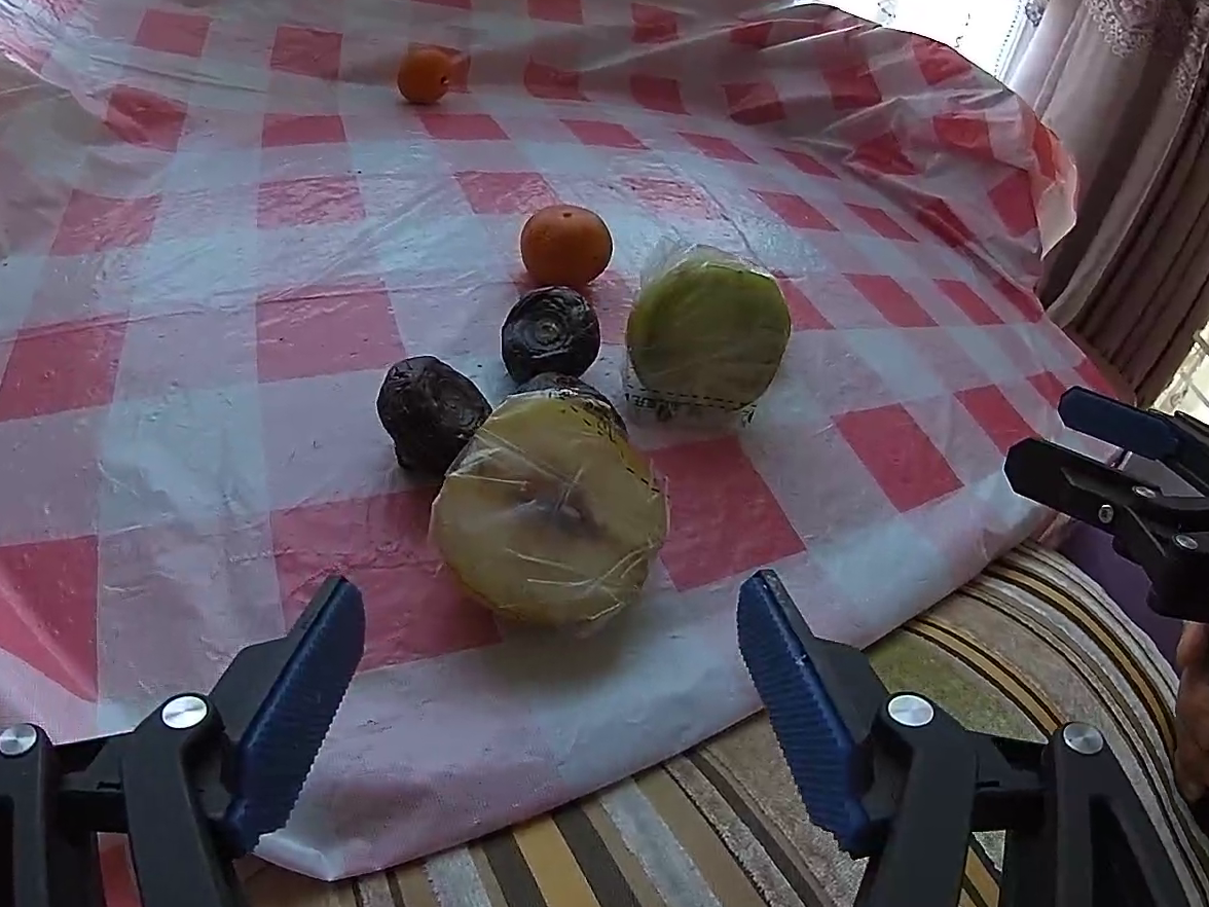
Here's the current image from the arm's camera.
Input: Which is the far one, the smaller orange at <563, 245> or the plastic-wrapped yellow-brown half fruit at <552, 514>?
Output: smaller orange
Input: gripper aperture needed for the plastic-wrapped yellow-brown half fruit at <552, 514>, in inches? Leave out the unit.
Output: 2.3
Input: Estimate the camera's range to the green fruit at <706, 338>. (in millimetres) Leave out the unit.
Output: 221
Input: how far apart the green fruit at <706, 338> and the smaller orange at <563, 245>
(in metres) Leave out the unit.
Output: 0.081
